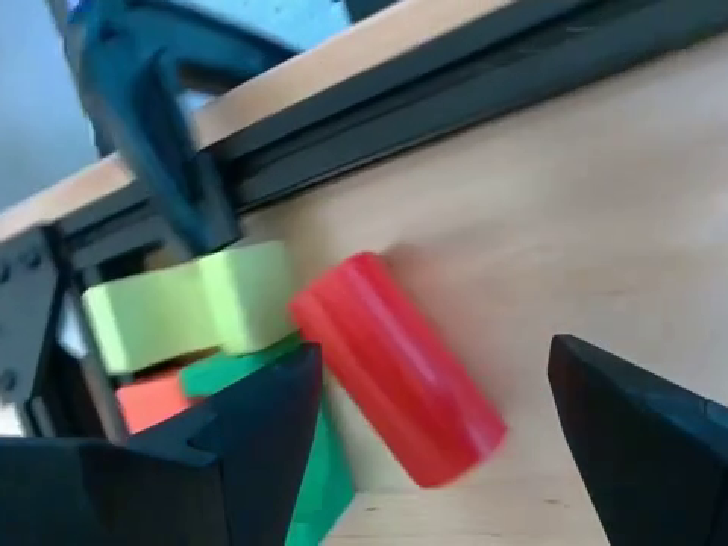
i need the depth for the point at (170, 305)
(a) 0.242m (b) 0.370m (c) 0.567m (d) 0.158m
(d)
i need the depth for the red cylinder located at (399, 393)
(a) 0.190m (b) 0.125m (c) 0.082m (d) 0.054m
(b)
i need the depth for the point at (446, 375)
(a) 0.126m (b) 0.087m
(a)
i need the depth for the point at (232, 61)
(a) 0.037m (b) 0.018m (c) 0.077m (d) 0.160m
(d)
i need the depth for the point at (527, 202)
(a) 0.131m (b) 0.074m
(a)
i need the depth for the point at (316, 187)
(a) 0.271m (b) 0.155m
(b)
